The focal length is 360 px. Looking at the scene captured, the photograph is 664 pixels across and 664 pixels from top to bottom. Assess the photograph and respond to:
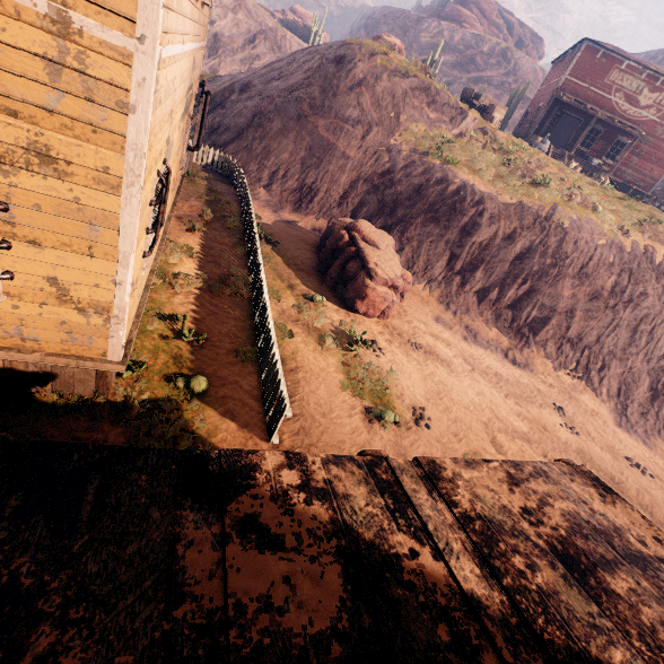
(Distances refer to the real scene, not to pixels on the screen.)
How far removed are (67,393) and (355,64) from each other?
21.0 m

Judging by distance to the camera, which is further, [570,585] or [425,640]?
[570,585]

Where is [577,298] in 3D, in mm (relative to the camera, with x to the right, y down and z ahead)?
(10103, -1379, 14762)

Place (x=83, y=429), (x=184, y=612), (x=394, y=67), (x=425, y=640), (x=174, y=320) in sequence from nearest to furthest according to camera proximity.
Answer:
(x=184, y=612) → (x=425, y=640) → (x=83, y=429) → (x=174, y=320) → (x=394, y=67)

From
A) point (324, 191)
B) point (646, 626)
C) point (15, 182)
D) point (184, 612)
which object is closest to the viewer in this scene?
point (184, 612)

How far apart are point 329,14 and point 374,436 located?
8581 cm

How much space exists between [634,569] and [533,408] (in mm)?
10490

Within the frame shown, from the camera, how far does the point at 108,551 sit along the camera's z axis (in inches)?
50.6

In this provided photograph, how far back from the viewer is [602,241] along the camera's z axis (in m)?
15.3

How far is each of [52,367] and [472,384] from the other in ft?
33.7

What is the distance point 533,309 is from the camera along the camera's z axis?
1502 centimetres

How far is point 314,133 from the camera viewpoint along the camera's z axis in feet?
60.7

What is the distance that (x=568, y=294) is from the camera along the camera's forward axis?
14816 millimetres

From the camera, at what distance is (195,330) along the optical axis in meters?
8.15

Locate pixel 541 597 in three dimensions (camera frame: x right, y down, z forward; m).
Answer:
(0.97, 1.23, 1.69)

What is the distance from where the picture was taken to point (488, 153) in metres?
20.2

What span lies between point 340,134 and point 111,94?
1669 centimetres

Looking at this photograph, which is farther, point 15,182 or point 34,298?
point 34,298

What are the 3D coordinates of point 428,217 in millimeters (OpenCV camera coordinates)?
(4364, -5180, 16185)

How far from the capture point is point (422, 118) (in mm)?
20795

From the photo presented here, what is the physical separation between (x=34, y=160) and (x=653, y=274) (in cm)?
1968

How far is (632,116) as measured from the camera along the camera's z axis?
81.7 feet

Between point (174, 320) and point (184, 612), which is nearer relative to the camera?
point (184, 612)
